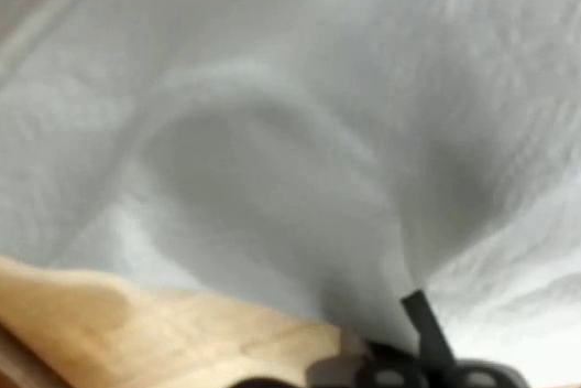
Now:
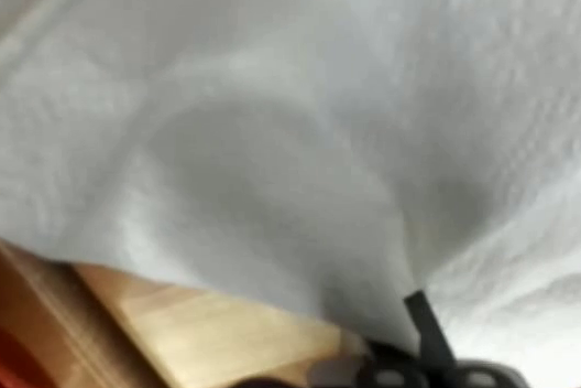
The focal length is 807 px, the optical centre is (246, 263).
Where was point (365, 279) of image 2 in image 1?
moved
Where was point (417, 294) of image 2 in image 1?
moved
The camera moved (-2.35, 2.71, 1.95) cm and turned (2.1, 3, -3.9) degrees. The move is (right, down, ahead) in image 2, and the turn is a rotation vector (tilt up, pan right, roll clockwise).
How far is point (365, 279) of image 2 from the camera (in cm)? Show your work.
Same point in image 1: it moved, so can't triangulate
Depth by eye ≈ 14.5 cm
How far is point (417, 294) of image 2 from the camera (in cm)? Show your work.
Same point in image 1: it moved, so can't triangulate
Depth by eye ≈ 14.9 cm
